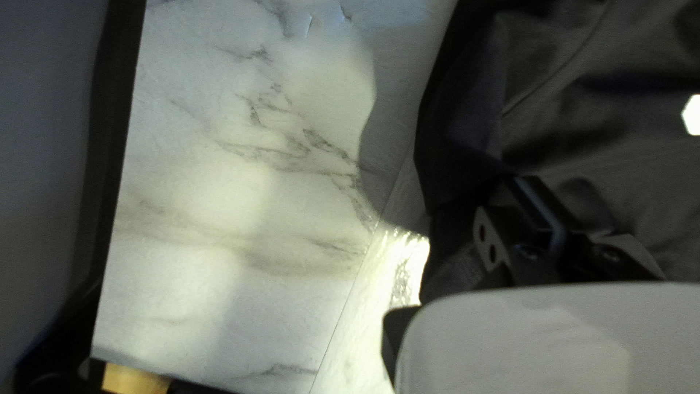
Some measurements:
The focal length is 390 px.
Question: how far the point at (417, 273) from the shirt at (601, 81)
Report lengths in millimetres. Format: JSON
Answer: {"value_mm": 152}

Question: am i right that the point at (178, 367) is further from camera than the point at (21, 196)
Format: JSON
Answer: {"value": true}

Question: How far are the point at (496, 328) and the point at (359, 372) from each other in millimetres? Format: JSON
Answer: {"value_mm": 242}

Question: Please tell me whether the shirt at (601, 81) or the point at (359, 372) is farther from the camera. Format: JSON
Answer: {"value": "point at (359, 372)"}

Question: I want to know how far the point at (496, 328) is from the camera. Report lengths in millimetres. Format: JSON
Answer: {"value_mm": 70}

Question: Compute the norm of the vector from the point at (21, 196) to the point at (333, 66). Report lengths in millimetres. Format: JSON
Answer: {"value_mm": 178}

